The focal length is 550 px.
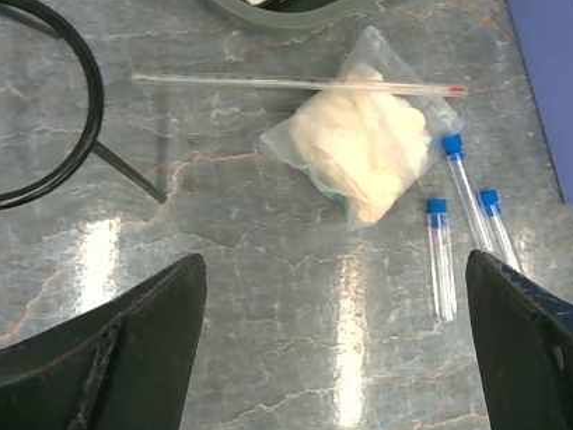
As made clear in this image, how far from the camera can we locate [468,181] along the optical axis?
36.9cm

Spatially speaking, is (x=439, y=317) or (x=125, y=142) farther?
(x=439, y=317)

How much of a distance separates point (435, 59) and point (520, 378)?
30.8 cm

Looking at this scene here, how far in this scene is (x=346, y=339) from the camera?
13.94 inches

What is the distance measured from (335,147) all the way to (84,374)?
25.3 cm

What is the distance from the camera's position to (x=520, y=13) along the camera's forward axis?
1.210 feet

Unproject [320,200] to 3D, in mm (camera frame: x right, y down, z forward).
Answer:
(22, -9, 354)

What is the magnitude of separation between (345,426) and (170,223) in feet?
0.56

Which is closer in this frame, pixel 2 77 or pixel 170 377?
pixel 170 377

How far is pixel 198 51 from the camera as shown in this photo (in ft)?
1.12

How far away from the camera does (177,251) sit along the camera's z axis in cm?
33.7

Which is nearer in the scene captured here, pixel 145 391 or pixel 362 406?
pixel 145 391

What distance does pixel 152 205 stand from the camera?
336 mm

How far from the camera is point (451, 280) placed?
36.5 cm

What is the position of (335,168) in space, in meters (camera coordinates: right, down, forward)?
(0.029, -0.027, 0.322)

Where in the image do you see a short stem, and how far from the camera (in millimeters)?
(130,172), 260 millimeters

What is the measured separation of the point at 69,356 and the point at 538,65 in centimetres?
37.2

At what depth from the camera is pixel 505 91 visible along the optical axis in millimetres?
380
